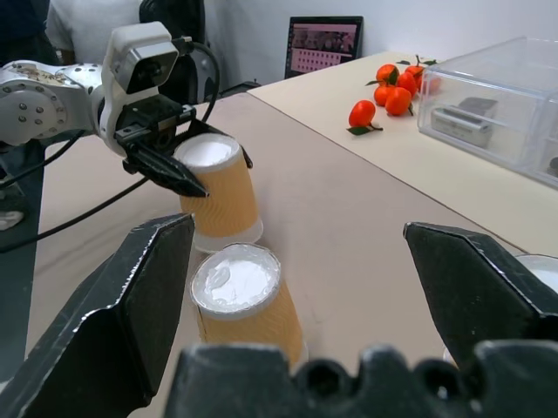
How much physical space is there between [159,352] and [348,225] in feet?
1.008

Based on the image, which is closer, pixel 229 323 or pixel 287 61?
pixel 229 323

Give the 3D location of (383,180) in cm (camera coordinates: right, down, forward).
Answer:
(13.6, -3.4, 42.6)

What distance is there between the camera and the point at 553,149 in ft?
1.160

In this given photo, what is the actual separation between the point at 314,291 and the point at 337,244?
0.210 ft

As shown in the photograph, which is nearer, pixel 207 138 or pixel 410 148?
pixel 207 138

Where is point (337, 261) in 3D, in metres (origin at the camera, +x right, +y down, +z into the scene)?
(0.059, 0.050, 0.319)

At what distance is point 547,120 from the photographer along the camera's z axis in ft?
1.142

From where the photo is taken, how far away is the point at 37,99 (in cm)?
28.6

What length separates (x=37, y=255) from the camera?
36.6cm

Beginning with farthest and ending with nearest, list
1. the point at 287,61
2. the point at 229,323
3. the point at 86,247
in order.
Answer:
the point at 287,61 > the point at 86,247 > the point at 229,323

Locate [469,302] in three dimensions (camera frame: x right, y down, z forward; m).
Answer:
(0.042, 0.020, 0.072)

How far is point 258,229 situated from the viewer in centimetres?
33.1

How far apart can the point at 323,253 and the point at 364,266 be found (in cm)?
4.1

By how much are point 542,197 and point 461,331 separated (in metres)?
0.383

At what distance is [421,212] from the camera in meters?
0.367

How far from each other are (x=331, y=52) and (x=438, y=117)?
0.617 metres

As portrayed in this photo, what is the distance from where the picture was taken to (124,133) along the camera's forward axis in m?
0.281

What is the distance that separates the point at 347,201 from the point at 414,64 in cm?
53.1

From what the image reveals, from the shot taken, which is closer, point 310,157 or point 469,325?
point 469,325

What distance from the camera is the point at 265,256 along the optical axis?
212mm

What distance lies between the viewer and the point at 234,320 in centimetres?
18.3

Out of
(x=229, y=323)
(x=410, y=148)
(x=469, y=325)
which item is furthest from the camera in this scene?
(x=410, y=148)
